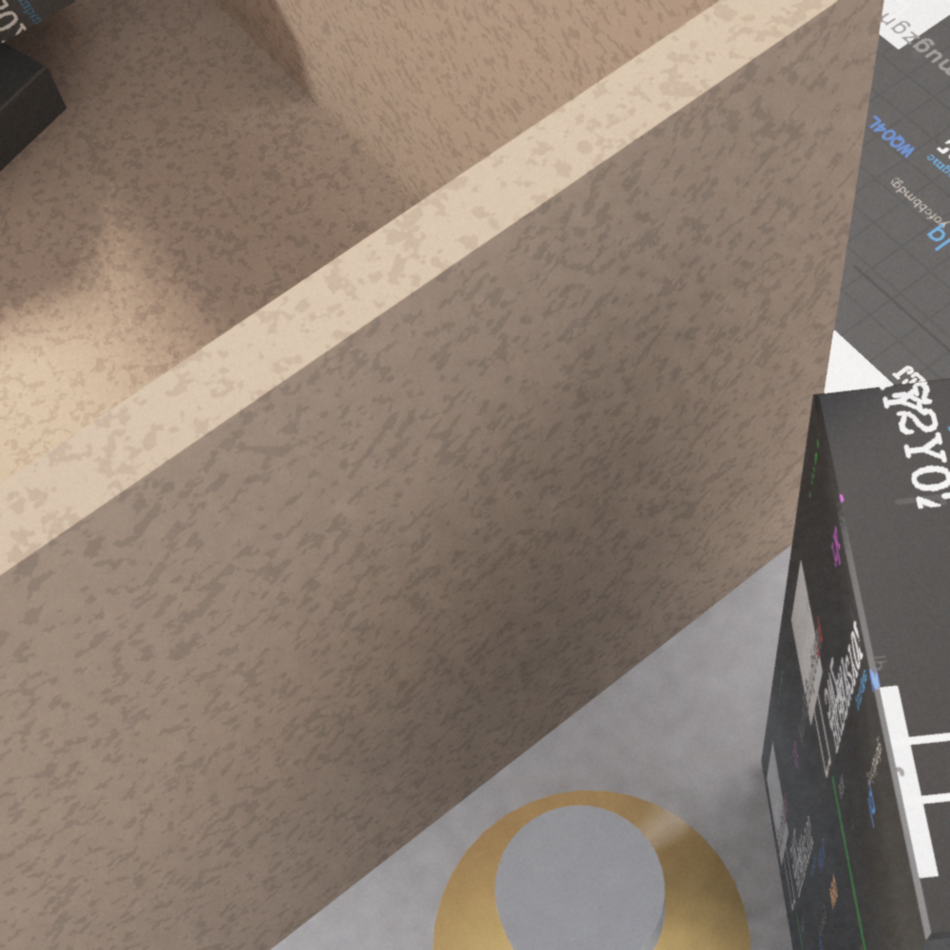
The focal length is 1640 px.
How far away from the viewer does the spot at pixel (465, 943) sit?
319 millimeters
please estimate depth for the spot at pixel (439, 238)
264 millimeters
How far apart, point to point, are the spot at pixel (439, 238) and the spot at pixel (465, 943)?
140 millimeters
